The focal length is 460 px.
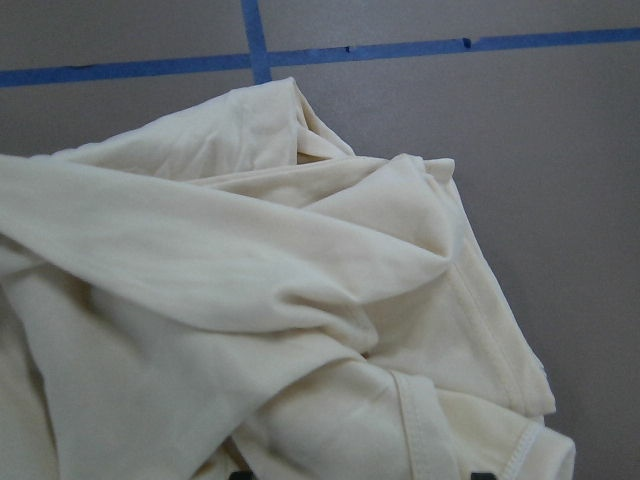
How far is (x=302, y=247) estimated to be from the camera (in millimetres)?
203

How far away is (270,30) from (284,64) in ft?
0.079

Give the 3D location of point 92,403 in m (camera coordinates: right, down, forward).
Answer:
(-0.082, 0.059, 0.166)

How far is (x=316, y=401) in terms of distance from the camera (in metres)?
0.172

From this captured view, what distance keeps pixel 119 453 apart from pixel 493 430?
0.474ft

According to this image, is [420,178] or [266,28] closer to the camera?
[420,178]

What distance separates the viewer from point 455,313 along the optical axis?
221 millimetres

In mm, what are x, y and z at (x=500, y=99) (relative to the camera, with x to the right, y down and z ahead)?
(106, -82, 274)

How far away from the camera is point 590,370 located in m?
0.232

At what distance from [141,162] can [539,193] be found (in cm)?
21.0

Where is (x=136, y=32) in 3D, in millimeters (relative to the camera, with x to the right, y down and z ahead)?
(-102, -114, 256)

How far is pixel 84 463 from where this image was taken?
16.3cm

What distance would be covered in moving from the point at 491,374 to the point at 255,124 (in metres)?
0.165

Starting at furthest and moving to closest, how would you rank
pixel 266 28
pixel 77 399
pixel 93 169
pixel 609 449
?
pixel 266 28 → pixel 609 449 → pixel 93 169 → pixel 77 399

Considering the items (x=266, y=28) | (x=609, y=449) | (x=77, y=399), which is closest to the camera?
(x=77, y=399)

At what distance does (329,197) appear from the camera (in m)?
0.225

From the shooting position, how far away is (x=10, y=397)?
0.570 feet

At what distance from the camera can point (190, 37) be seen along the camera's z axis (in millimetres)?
260

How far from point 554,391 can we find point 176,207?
199 millimetres

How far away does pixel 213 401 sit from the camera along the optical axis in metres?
0.164

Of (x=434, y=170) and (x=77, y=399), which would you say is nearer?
(x=77, y=399)

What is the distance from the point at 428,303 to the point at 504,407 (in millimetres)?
57

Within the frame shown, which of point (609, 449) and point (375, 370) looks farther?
point (609, 449)
